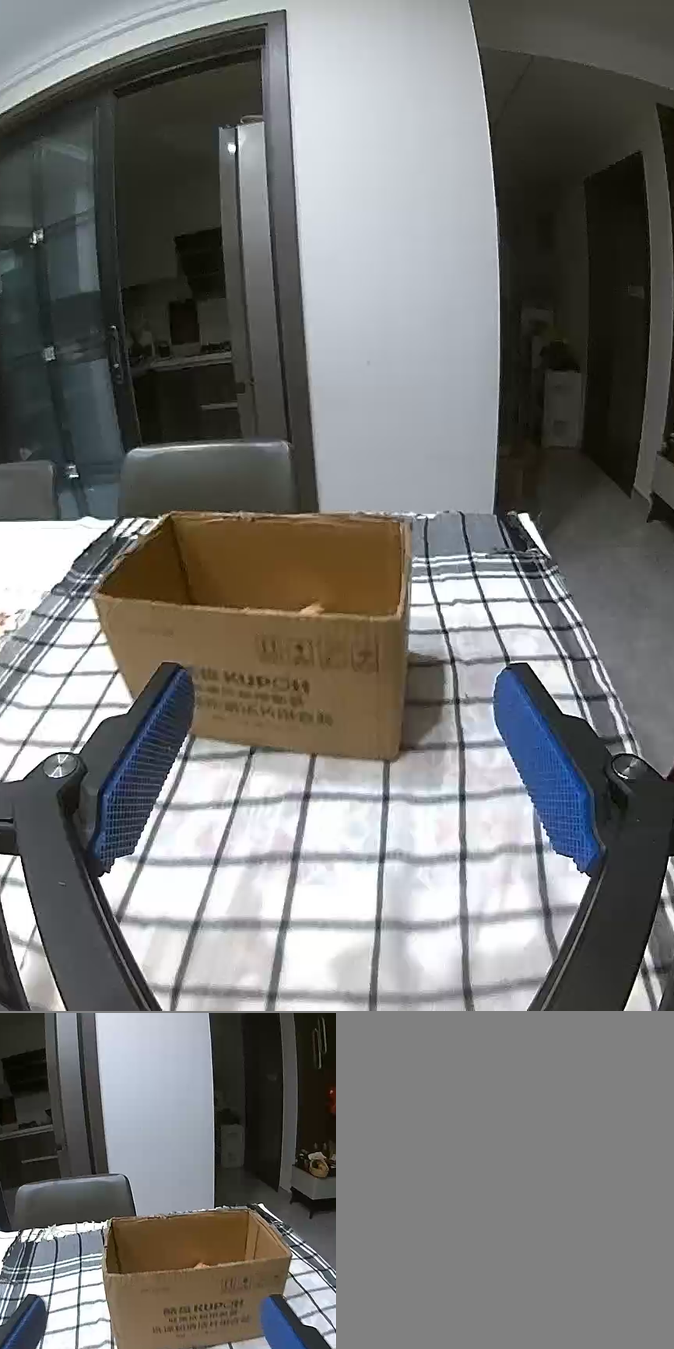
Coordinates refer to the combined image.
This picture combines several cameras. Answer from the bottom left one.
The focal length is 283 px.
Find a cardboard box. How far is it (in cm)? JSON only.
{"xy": [196, 1279], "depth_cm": 31.8}
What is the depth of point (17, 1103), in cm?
322.5
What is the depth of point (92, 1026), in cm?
117.1
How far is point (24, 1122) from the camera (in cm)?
336.3
